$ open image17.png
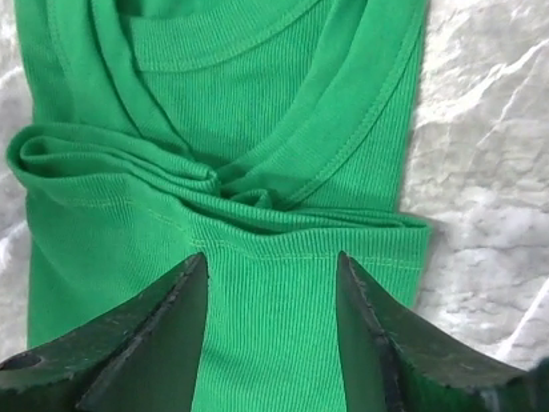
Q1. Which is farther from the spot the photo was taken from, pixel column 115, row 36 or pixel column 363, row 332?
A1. In terms of distance to the camera, between pixel column 115, row 36 and pixel column 363, row 332 the larger belongs to pixel column 115, row 36.

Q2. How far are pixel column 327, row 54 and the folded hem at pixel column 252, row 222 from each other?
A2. A straight line from pixel column 327, row 54 to the folded hem at pixel column 252, row 222 would be 2.9 inches long.

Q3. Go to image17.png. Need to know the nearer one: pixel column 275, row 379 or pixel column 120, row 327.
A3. Between pixel column 275, row 379 and pixel column 120, row 327, the one that comes first in depth is pixel column 120, row 327.

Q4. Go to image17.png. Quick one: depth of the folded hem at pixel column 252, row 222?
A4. The estimated depth of the folded hem at pixel column 252, row 222 from the camera is 8.4 inches.

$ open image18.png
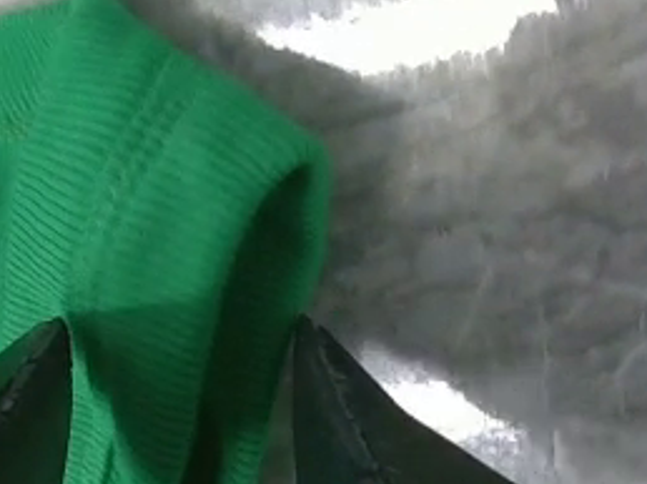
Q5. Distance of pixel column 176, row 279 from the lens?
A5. From where the picture was taken, pixel column 176, row 279 is about 5.9 inches away.

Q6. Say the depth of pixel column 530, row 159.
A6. Pixel column 530, row 159 sits 5.6 inches from the camera.

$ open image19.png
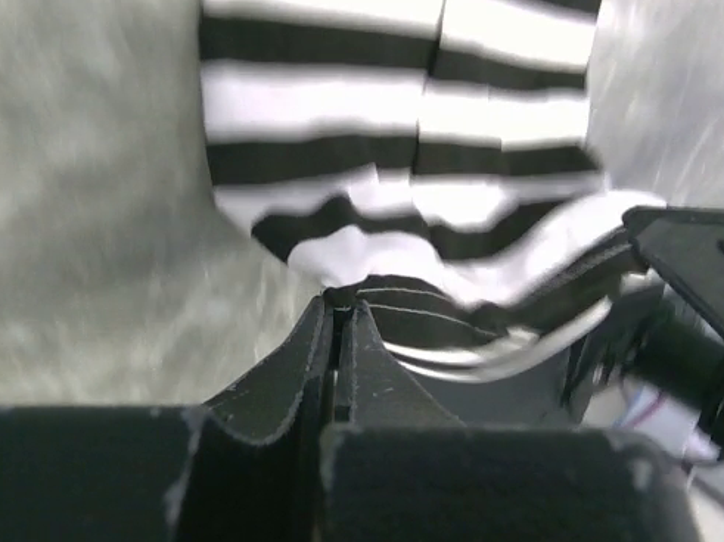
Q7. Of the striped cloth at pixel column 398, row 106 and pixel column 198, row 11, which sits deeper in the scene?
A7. From the camera's viewpoint, the farther of the striped cloth at pixel column 398, row 106 and pixel column 198, row 11 is the striped cloth at pixel column 398, row 106.

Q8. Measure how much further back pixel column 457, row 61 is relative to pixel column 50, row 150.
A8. Along the optical axis, pixel column 457, row 61 lies beyond pixel column 50, row 150 by 2.6 inches.

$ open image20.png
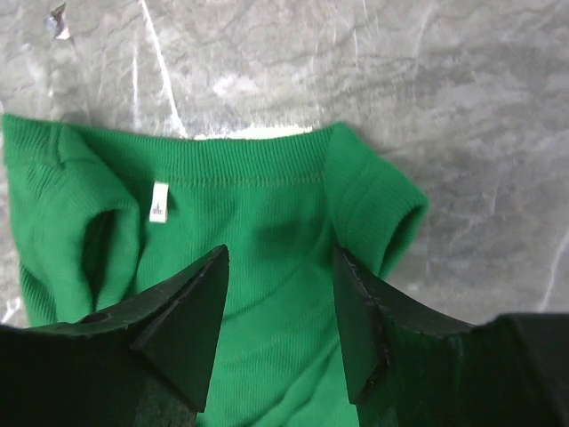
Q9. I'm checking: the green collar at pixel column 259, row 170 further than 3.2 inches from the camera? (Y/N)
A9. Y

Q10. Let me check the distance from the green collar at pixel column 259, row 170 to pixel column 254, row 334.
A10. Taking depth into account, the green collar at pixel column 259, row 170 and pixel column 254, row 334 are 3.3 inches apart.

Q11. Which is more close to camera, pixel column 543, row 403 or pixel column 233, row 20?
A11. Comparing pixel column 543, row 403 with pixel column 233, row 20, the nearer to the camera is pixel column 543, row 403.

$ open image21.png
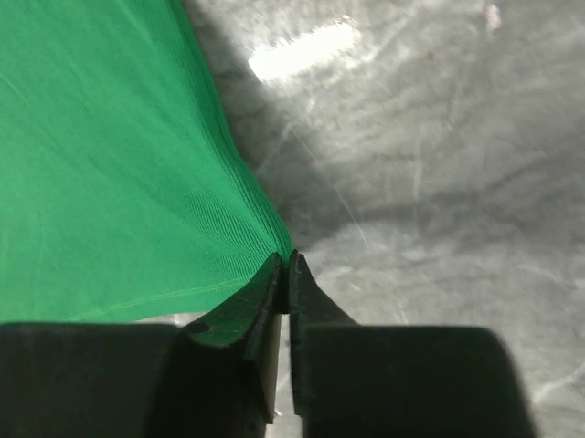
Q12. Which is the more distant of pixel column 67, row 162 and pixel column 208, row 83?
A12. Of pixel column 67, row 162 and pixel column 208, row 83, the more remote from the camera is pixel column 67, row 162.

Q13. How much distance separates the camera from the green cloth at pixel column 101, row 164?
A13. The distance from the camera to the green cloth at pixel column 101, row 164 is 8.2 inches.

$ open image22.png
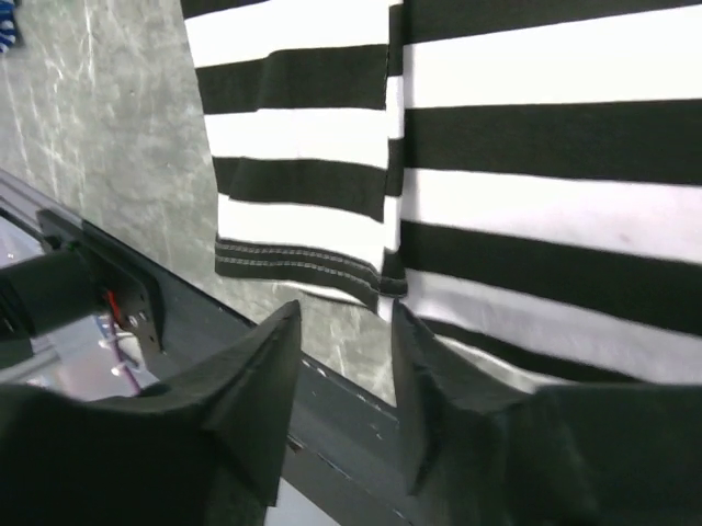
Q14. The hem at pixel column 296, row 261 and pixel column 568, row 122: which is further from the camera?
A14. Of the hem at pixel column 296, row 261 and pixel column 568, row 122, the camera is farther from the hem at pixel column 296, row 261.

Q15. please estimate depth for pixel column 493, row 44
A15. The camera sees pixel column 493, row 44 at a depth of 4.6 inches.

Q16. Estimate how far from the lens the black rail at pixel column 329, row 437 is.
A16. The camera is separated from the black rail at pixel column 329, row 437 by 9.6 inches.

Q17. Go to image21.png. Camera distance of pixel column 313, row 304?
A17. Pixel column 313, row 304 is at a depth of 3.6 inches.

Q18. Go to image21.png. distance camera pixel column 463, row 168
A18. The camera is separated from pixel column 463, row 168 by 5.5 inches.

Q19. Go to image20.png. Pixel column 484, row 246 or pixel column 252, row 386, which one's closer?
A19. Of pixel column 252, row 386 and pixel column 484, row 246, the lower depth value goes to pixel column 484, row 246.

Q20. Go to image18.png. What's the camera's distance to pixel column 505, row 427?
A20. From the lens, pixel column 505, row 427 is about 6.1 inches away.

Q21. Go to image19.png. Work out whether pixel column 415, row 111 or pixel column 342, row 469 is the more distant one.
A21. Comparing pixel column 415, row 111 with pixel column 342, row 469, the object at greater depth is pixel column 415, row 111.

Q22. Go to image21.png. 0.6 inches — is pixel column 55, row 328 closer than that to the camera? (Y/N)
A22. N

